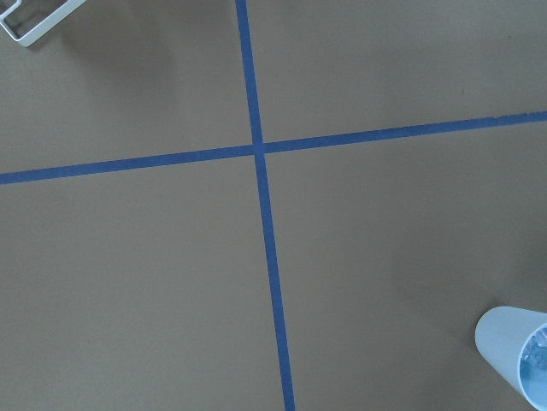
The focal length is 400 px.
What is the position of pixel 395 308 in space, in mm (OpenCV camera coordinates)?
(119, 99, 389)

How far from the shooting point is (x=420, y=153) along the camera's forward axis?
387mm

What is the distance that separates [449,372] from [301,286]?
171 millimetres

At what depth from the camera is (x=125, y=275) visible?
14.88 inches

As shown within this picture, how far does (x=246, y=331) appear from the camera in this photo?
383mm

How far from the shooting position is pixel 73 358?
0.377 meters

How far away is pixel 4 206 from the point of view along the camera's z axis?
1.222 feet

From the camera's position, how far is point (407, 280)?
38.9 cm

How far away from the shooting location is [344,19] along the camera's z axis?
382 millimetres

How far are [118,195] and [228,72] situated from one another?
0.157m

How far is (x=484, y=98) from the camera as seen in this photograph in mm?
389

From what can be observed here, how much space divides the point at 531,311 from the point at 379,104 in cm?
23.4

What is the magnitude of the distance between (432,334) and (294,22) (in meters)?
0.331

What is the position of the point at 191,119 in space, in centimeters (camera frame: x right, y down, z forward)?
(-7.8, -8.4, 37.8)

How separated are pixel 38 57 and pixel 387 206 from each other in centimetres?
36.0

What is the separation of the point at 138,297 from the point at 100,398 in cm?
10.3

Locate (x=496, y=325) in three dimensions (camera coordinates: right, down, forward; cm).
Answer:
(20.2, 10.7, 36.1)

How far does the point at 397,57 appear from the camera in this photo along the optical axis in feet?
1.263
